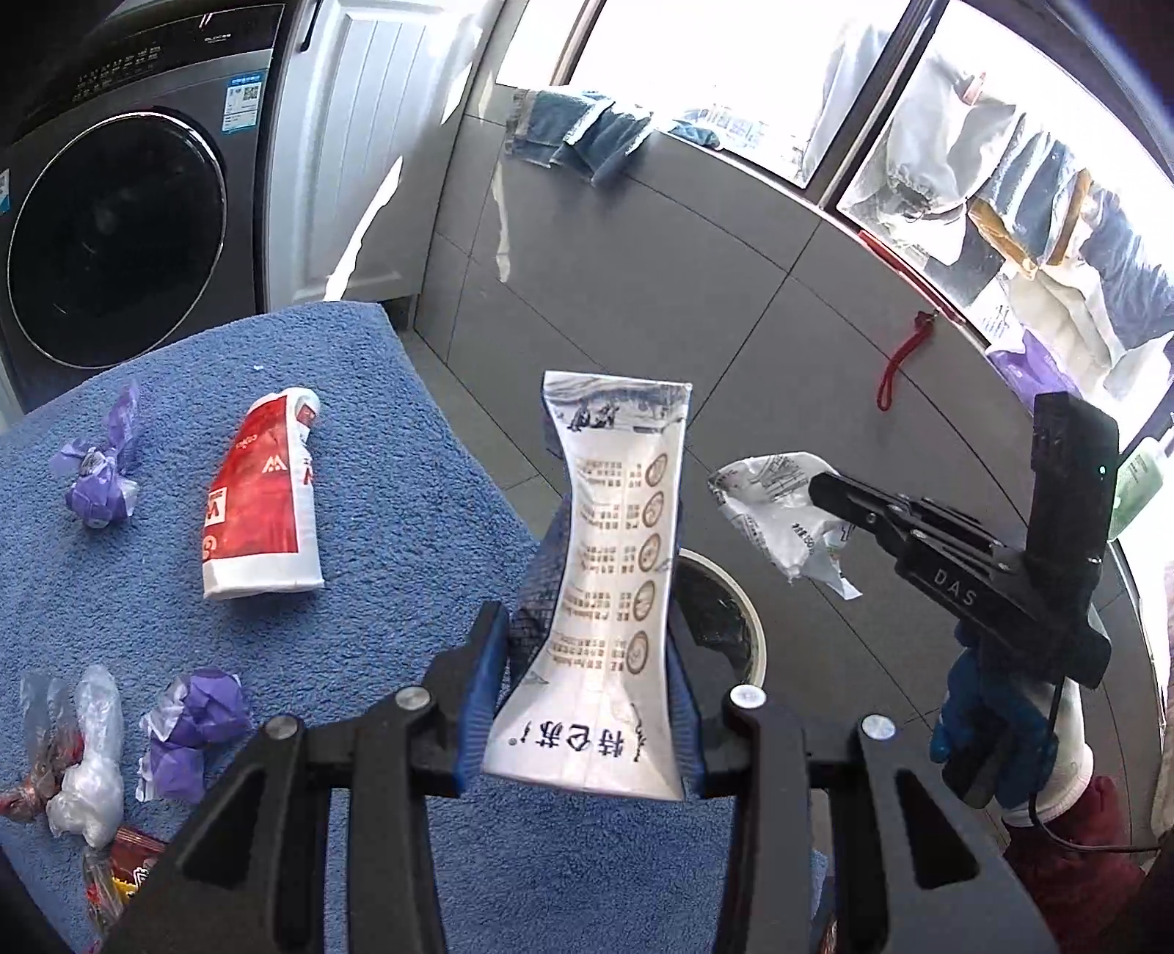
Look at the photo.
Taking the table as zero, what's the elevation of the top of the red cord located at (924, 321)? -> Its top is 7.7 inches up.
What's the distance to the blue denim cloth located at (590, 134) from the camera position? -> I'd estimate 20.0 inches.
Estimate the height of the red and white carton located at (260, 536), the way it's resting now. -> It's 1.6 inches tall.
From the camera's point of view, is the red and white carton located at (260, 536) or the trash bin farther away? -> The trash bin is more distant.
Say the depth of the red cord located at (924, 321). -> About 13.6 inches.
